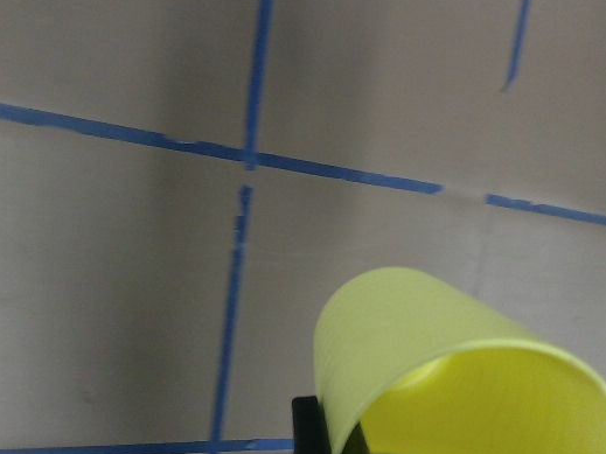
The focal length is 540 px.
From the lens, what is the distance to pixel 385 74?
45.2 cm

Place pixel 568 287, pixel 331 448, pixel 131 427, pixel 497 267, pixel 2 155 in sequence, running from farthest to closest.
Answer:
pixel 568 287
pixel 497 267
pixel 131 427
pixel 2 155
pixel 331 448

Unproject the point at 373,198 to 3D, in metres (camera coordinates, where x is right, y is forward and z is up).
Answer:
(0.060, 0.466, 0.024)

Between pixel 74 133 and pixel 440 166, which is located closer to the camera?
pixel 74 133

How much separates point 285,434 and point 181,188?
0.233 m

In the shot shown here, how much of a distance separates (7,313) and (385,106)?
1.075 feet

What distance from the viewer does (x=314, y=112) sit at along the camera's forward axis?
0.430 m

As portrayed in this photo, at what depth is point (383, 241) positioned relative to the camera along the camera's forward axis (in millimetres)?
478

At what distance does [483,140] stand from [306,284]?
0.702 feet

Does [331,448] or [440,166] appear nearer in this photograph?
[331,448]

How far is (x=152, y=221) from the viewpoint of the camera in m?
0.390

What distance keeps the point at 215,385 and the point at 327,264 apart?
135mm

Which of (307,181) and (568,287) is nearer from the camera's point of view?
(307,181)

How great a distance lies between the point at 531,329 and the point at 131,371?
1.332 feet

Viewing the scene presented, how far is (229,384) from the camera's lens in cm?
43.7

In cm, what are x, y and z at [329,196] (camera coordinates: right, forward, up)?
(2.2, 44.8, 2.5)

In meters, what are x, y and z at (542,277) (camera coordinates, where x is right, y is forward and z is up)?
(0.246, 0.568, -0.052)

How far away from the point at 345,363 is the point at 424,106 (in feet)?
1.193

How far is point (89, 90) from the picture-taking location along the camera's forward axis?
358 mm

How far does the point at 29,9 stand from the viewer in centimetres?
33.5

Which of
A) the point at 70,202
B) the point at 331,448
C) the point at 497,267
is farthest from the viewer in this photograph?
the point at 497,267

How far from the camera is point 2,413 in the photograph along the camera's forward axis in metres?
0.368

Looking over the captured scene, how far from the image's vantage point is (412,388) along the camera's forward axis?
0.219 metres
